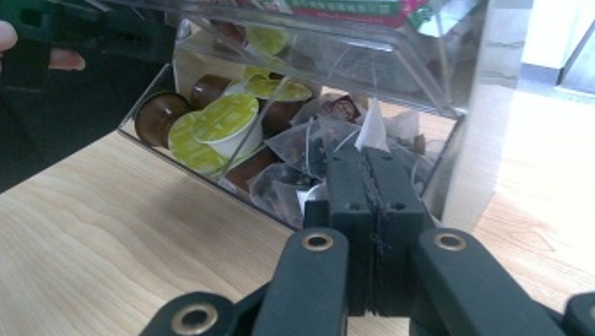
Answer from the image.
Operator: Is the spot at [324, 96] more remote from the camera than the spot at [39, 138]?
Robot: Nope.
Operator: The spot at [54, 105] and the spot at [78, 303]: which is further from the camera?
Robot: The spot at [54, 105].
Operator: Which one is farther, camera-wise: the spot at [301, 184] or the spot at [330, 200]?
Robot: The spot at [301, 184].
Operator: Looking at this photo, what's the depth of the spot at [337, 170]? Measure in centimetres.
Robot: 9.9 cm.
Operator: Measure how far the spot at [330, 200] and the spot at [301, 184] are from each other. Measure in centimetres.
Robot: 18.5 cm.
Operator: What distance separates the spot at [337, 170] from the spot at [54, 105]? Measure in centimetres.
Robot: 113.0 cm.
